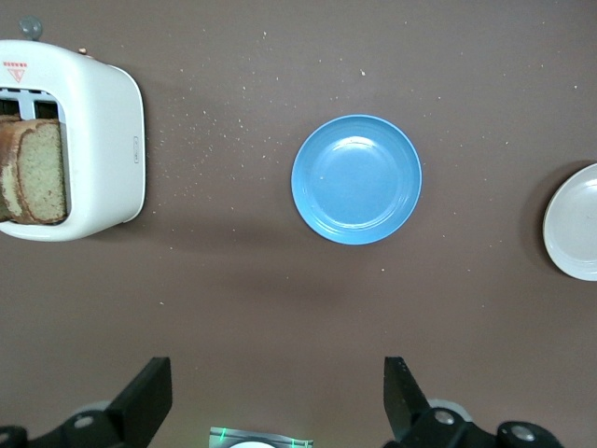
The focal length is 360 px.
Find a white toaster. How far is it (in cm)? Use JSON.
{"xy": [47, 79], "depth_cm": 38.5}
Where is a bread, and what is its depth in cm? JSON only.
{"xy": [32, 175], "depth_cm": 35.9}
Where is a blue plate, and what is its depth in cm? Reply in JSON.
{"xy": [357, 165], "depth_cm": 56.0}
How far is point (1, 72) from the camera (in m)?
0.381
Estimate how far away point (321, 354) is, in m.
0.642
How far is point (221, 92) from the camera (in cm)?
54.3
